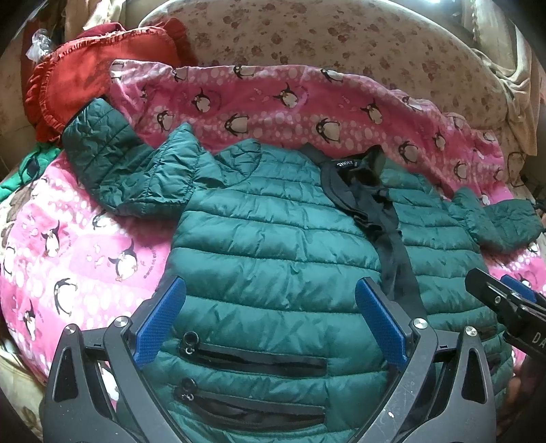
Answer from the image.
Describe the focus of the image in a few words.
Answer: Mostly sharp and clear.
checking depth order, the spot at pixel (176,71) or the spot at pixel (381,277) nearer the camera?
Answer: spot at pixel (381,277)
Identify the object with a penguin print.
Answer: It is a pink blanket.
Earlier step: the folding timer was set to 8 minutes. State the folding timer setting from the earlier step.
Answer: 8 minutes
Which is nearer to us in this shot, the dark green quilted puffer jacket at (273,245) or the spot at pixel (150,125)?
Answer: dark green quilted puffer jacket at (273,245)
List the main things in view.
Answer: A green puffer jacket, a pink penguin-print blanket, a red bag-like item, a floral-patterned surface and black grippers with blue pads are in view.
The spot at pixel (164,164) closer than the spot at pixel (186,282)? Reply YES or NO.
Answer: NO
